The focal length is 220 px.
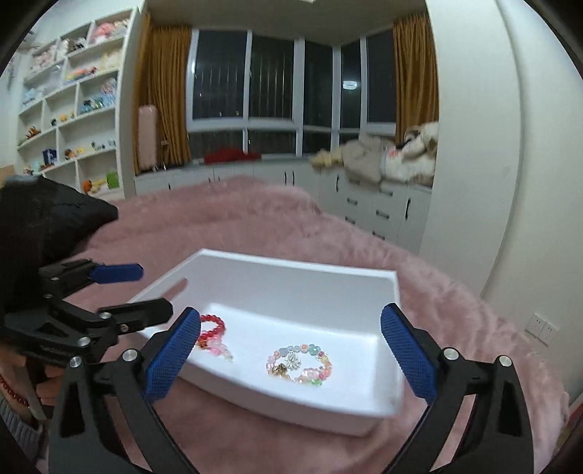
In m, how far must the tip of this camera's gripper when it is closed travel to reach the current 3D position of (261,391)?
0.07

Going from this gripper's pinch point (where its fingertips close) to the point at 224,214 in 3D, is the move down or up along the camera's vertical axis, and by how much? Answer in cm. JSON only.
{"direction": "up", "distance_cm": 12.5}

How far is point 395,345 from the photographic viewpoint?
91 mm

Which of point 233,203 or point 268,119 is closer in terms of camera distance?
point 233,203

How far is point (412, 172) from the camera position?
3.927 feet

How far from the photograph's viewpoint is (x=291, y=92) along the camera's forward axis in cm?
230.6

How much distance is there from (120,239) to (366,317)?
65.9 centimetres

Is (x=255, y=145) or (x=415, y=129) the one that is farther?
(x=255, y=145)

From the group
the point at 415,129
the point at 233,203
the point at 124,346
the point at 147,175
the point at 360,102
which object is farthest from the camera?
the point at 360,102

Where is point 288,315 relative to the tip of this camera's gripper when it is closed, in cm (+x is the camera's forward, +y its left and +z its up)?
(18.2, 0.6, -6.9)

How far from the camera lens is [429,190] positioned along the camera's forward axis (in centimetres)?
112.9

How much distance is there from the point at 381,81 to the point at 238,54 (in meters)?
1.61

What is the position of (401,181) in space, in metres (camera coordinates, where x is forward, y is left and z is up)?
(1.293, -0.713, 0.400)

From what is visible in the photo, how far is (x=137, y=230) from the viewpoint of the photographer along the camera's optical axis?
56.3 centimetres

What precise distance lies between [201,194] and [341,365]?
3.242 ft

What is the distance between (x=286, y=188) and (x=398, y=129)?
155.9 centimetres

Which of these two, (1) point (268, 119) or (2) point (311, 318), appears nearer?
(2) point (311, 318)

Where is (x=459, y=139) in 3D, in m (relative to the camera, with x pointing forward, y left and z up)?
(0.629, -0.660, 0.405)

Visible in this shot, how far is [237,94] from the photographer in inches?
80.51

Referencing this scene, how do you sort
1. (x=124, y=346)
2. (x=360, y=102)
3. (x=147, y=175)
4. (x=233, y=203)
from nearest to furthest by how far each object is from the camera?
(x=124, y=346) < (x=233, y=203) < (x=147, y=175) < (x=360, y=102)

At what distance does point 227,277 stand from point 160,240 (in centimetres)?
32.1

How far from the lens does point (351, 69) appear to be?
207.8cm

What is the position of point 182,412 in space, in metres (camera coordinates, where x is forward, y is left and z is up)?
(0.168, 0.118, -0.184)

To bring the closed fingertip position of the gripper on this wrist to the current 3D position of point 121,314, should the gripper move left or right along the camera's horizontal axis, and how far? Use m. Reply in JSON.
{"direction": "left", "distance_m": 0.104}

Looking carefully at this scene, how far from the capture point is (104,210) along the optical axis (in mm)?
570

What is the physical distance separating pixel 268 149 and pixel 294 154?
13.76 inches

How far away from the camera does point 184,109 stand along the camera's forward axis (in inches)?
70.01
